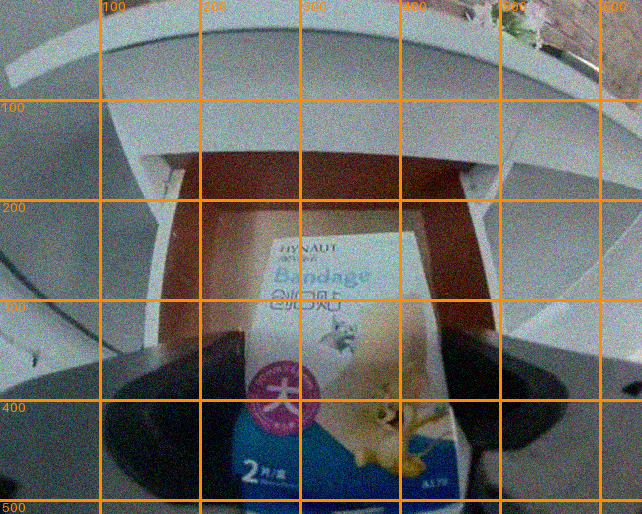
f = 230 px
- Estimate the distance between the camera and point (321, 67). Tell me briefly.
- Close to 9.7 centimeters.
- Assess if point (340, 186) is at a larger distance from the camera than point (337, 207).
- No
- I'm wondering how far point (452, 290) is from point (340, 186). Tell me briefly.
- Best guess: 17.1 centimeters.
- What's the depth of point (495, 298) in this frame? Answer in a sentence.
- That's 18.1 centimeters.
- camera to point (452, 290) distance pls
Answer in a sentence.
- It's 24.0 centimeters away.
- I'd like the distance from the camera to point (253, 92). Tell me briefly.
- Roughly 10.8 centimeters from the viewpoint.
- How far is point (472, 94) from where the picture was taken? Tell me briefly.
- Looks like 10.6 centimeters.
